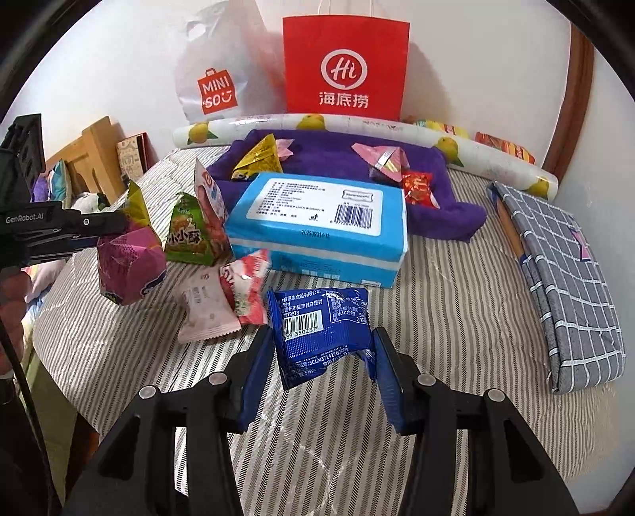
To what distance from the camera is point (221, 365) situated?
0.17 meters

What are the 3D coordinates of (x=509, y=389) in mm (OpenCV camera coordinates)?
(171, 110, 153)

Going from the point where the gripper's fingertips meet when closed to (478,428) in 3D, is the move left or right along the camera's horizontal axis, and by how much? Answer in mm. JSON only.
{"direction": "right", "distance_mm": 51}

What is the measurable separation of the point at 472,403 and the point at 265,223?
0.19m

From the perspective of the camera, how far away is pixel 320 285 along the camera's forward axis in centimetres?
22.9

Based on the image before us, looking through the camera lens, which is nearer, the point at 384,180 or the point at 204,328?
the point at 204,328

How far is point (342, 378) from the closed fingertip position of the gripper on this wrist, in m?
0.07

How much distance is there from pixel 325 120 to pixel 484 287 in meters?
0.37

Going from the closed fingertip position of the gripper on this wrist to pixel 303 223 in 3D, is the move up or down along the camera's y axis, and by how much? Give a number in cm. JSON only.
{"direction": "up", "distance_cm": 7.4}

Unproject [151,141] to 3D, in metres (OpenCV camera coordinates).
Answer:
(-0.597, -0.448, 0.614)

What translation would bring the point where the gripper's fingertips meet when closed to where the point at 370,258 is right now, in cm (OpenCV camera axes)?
(3.9, -4.6, 6.8)

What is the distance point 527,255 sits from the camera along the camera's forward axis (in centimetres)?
23.5

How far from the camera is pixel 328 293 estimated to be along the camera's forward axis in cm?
12.2

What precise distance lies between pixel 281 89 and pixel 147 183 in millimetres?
341

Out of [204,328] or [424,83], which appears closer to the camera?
[204,328]

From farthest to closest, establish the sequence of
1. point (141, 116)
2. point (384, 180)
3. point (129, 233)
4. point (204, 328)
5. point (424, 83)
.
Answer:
point (141, 116) > point (424, 83) > point (384, 180) > point (204, 328) > point (129, 233)

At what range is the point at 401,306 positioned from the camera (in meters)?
0.21

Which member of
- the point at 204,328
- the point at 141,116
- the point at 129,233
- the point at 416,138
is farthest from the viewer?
the point at 141,116

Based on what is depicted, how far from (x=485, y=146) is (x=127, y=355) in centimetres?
62.6

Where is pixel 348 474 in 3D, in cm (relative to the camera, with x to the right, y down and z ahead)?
(1.8, 14.3, 12.5)

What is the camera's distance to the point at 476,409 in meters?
0.06

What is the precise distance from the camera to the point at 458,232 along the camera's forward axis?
0.26 m

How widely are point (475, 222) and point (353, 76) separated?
13.23 inches

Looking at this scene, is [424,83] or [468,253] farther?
[424,83]

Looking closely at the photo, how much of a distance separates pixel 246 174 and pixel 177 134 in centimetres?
29.4

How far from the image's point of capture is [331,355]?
0.10m

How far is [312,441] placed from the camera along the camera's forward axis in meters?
0.14
